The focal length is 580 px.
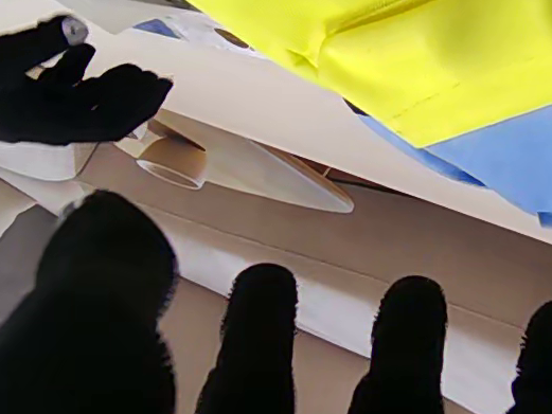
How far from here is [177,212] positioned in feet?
2.640

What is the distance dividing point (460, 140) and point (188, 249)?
0.560 m

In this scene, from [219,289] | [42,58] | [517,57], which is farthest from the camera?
[219,289]

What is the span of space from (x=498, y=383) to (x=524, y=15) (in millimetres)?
450

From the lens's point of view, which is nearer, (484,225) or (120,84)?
(120,84)

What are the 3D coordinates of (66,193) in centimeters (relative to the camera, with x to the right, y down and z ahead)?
(-29.5, -2.0, 91.1)

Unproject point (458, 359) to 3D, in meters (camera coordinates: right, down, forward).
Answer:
(0.179, 0.151, 0.548)

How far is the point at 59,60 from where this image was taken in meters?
0.438

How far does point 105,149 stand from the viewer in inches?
36.40

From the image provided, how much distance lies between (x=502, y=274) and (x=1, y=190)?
0.778 meters

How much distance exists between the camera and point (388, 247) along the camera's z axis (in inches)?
24.71

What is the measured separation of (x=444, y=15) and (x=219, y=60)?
1.228 ft

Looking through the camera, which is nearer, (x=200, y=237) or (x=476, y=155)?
(x=476, y=155)

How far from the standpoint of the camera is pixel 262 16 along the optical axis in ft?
0.683

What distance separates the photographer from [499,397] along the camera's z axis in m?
0.516

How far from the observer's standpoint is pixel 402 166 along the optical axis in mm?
518

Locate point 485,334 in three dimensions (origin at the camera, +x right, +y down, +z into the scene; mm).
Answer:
(204, 124, 537)

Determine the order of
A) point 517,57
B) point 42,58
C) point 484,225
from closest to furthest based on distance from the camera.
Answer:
point 517,57
point 42,58
point 484,225

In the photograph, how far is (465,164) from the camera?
0.272m

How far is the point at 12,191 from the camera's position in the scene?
0.976 meters

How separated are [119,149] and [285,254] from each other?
35.0 centimetres

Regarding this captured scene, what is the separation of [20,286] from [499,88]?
83.8 centimetres

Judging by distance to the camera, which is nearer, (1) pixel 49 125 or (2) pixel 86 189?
(1) pixel 49 125
